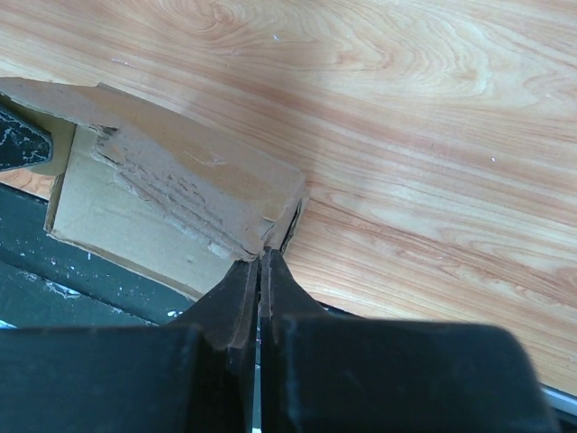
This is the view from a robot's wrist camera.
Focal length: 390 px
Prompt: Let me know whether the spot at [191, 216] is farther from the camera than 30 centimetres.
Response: No

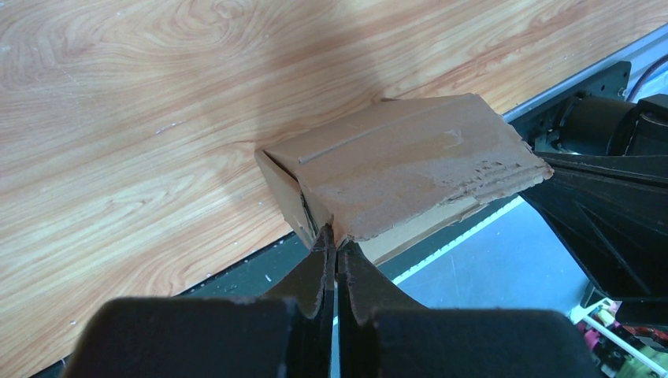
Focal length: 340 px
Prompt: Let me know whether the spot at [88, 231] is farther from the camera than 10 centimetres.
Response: Yes

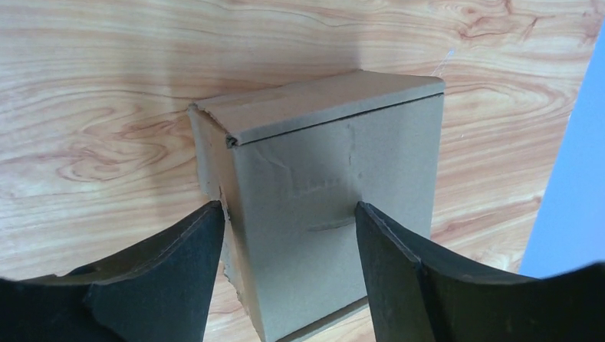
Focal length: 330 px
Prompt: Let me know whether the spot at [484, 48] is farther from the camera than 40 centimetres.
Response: No

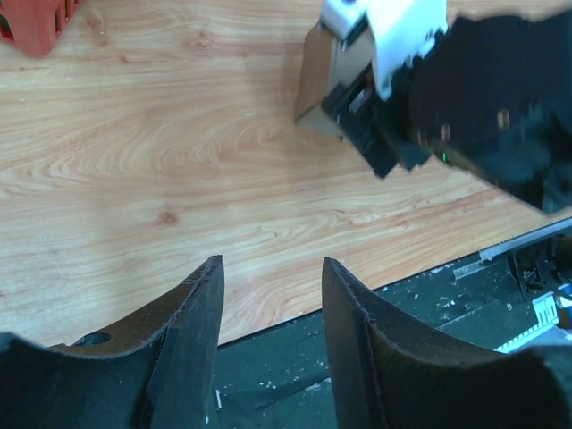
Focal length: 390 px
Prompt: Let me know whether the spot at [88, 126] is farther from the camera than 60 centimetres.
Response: No

